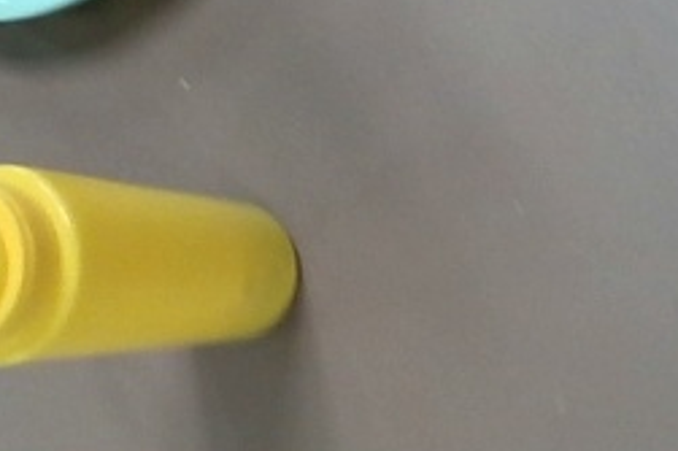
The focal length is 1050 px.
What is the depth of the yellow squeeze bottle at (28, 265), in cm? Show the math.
Physical size ≈ 4.6 cm
Endpoints: (1, 365), (54, 173)
Apparent size = √((54 − 1)² + (365 − 173)²) = 199 px
Distance = focal length × physical size ÷ apparent size = 1050 × 4.6 ÷ 199 = 24.3 cm
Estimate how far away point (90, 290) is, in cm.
24.5
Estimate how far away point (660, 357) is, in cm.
30.2
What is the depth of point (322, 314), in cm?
35.4
